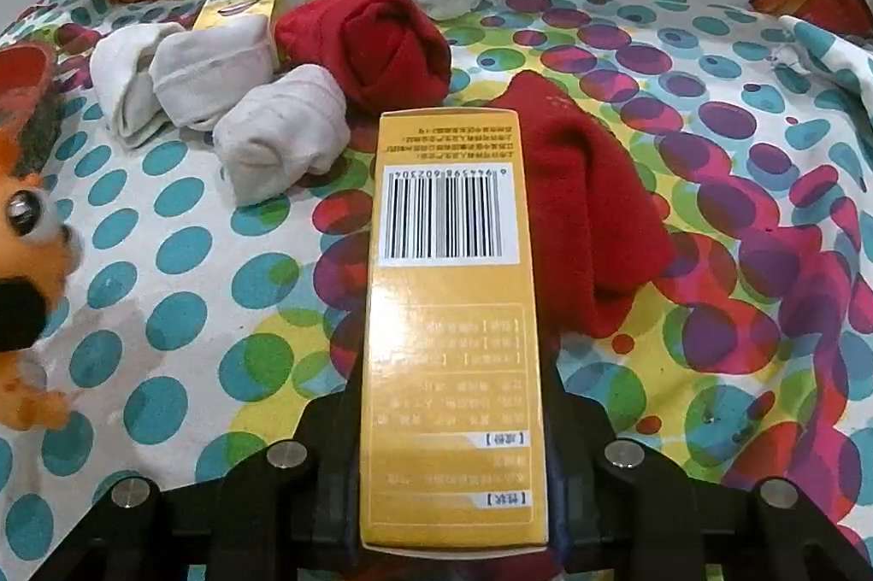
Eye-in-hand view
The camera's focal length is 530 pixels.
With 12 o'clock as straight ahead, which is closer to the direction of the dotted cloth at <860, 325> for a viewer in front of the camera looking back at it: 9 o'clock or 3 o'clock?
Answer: 9 o'clock
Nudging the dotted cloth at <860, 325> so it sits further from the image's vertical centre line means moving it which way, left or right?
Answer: right
